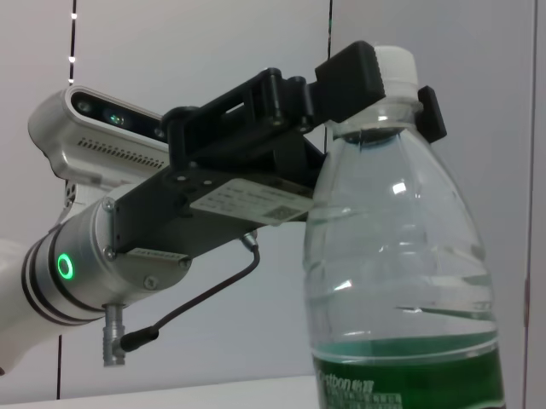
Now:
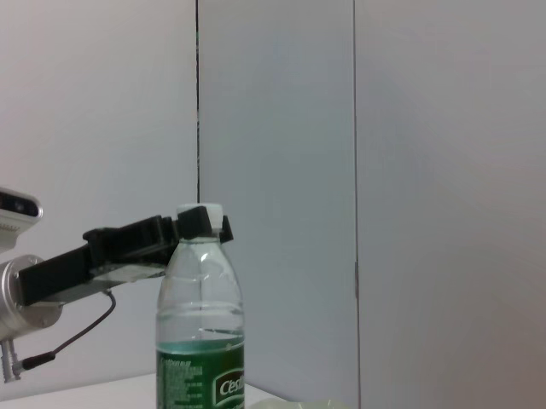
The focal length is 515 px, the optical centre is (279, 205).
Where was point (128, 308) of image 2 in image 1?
[244, 300]
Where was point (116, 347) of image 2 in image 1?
[231, 341]
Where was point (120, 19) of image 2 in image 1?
out of view
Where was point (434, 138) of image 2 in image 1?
out of view
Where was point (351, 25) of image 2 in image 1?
out of view
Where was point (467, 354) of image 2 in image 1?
out of view
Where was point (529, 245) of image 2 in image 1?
out of view
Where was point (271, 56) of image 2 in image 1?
[419, 13]
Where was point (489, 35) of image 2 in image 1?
out of view
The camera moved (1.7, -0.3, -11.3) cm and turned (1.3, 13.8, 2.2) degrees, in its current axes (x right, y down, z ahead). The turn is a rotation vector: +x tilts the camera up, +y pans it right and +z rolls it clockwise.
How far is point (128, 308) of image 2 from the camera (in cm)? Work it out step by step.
In image 1: (244, 300)
Lens distortion: small
Without the rotation = (244, 300) rotated by (-1.3, -13.8, -2.2) degrees = (119, 321)
Shift in y = 321 - 308 = 13 px
Pixels from centre = 321 - 205 = 116 px
Depth = (focal length × move down - pixels from centre × move ahead) / shift = (515 × (-0.3) - 116 × (-11.3)) / 13 = (-154.5 - (-1310.8)) / 13 = 1156.3 / 13 = 88.9 cm
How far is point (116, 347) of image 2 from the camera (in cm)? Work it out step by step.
In image 1: (231, 341)
Lens distortion: small
Without the rotation = (231, 341) rotated by (-1.3, -13.8, -2.2) degrees = (106, 366)
Shift in y = 366 - 347 = 19 px
Pixels from centre = 366 - 205 = 161 px
Depth = (focal length × move down - pixels from centre × move ahead) / shift = (515 × (-0.3) - 161 × (-11.3)) / 19 = (-154.5 - (-1819.3)) / 19 = 1664.8 / 19 = 87.6 cm
